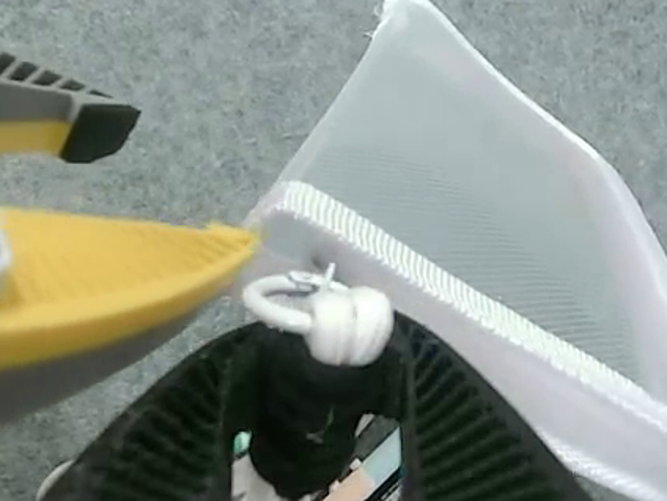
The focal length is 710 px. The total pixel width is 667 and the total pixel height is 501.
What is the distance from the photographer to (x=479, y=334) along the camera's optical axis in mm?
154

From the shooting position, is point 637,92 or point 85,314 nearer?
point 85,314

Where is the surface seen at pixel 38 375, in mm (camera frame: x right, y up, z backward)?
(-39, -17, -97)

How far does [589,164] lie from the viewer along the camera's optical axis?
1.052 feet

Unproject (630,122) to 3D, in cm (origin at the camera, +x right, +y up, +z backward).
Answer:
(13.8, 6.0, -32.8)

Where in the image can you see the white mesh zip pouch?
[499,221]

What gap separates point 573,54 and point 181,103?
0.594 feet

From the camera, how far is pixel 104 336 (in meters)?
0.103

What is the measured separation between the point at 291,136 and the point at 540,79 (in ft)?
0.390

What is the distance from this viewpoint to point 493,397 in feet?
0.338

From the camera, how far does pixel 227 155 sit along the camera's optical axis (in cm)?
30.6

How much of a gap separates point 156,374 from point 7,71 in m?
0.173

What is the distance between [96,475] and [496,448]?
0.051 meters

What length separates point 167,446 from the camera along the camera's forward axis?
0.317 ft

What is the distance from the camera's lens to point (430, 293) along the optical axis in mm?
148

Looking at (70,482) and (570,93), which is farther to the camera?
(570,93)

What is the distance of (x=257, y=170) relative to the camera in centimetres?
30.6

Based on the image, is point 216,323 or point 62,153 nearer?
point 62,153
